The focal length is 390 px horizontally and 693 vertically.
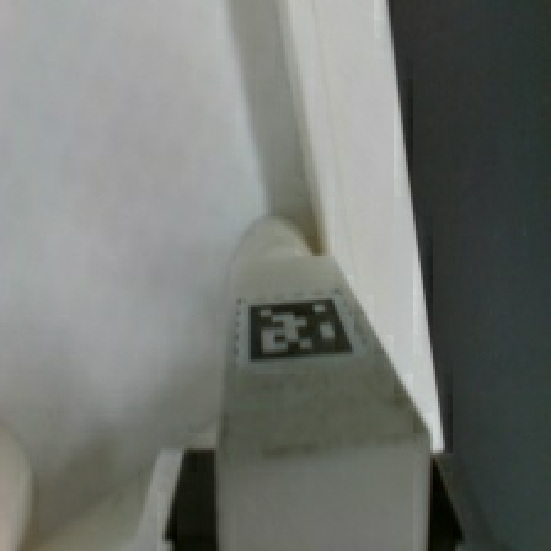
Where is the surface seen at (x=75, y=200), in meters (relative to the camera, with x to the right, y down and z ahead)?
(-0.070, -0.014, 0.133)

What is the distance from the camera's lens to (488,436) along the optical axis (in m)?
0.17

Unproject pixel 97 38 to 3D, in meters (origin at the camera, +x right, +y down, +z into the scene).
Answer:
(-0.059, -0.042, 0.126)

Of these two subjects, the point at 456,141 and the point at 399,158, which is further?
the point at 456,141

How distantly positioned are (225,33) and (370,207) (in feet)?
0.19

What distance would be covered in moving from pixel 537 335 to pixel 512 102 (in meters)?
0.06

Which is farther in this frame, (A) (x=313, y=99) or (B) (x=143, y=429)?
(B) (x=143, y=429)

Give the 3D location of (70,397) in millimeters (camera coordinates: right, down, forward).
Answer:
(-77, 26, 143)

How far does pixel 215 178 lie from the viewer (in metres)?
0.14

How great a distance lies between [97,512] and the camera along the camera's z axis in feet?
0.48

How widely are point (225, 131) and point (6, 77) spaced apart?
0.229 ft

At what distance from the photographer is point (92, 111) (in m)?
0.13

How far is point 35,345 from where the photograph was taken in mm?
139

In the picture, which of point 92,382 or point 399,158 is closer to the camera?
point 399,158

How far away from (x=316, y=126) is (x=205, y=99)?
41 mm

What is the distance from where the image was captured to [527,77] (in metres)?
0.15

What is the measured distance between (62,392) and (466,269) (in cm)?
15.9

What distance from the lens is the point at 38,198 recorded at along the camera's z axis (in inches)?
5.16

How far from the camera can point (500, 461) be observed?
177 millimetres

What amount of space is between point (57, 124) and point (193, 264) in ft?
0.17

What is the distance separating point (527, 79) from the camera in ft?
0.49
